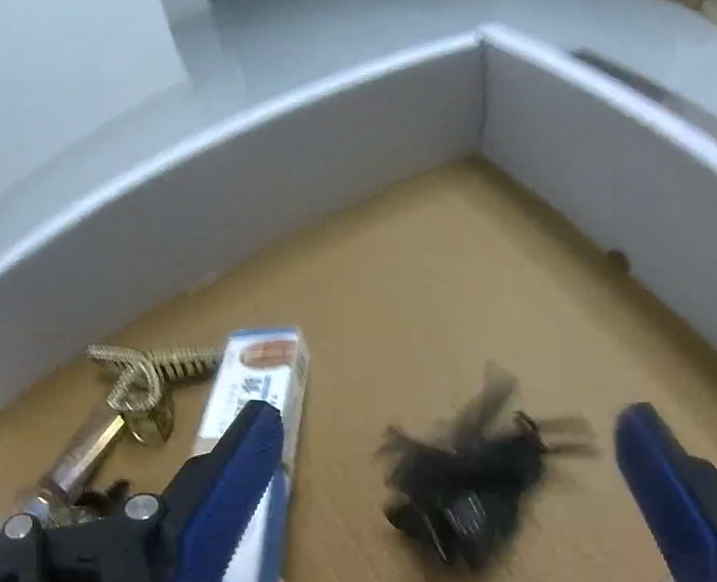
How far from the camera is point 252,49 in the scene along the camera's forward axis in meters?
1.893

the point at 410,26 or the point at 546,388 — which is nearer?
the point at 546,388

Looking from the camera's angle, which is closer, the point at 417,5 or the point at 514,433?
the point at 514,433

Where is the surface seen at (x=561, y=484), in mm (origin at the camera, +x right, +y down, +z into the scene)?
(84, 84, 181)

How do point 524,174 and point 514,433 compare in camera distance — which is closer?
point 514,433

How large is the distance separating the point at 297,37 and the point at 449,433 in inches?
81.34

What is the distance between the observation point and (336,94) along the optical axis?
26.4cm

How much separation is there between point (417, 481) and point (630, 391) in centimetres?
11.2

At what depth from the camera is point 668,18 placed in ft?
5.342

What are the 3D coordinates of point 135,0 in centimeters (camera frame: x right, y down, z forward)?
(-82.4, -97.7, 132.6)

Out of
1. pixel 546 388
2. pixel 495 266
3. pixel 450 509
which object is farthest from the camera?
pixel 495 266

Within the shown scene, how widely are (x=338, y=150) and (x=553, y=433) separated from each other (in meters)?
0.199

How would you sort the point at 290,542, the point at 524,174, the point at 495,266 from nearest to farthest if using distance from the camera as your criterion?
the point at 290,542 < the point at 495,266 < the point at 524,174

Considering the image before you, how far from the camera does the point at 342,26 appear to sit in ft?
6.203

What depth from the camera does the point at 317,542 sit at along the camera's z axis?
187 mm

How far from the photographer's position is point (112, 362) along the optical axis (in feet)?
0.857

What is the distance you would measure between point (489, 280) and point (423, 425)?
0.091 m

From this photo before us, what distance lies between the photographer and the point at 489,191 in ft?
0.994

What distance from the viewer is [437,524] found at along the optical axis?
16.2 centimetres

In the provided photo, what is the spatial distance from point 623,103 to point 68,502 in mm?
353

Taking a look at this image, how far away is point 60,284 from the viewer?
24.8 cm

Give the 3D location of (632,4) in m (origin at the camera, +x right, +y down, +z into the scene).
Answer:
(1.275, -1.416, 1.762)

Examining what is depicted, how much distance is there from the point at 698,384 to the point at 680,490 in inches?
6.51
